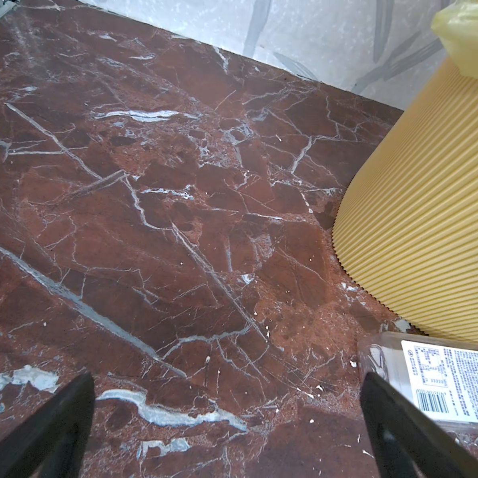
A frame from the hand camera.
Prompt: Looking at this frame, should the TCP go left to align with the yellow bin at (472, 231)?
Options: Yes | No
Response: No

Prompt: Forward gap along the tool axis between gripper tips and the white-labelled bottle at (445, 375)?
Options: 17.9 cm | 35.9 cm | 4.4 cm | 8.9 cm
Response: 8.9 cm

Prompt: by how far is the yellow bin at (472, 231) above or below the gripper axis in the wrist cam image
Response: Up: 0.9 cm.

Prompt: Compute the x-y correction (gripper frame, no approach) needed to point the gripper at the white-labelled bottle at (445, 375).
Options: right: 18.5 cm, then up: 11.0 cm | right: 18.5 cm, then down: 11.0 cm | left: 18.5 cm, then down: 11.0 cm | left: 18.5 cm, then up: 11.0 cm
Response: right: 18.5 cm, then down: 11.0 cm

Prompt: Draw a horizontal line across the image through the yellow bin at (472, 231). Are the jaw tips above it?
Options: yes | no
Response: no

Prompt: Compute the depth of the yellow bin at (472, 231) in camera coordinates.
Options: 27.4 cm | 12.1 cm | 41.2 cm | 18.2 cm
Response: 18.2 cm

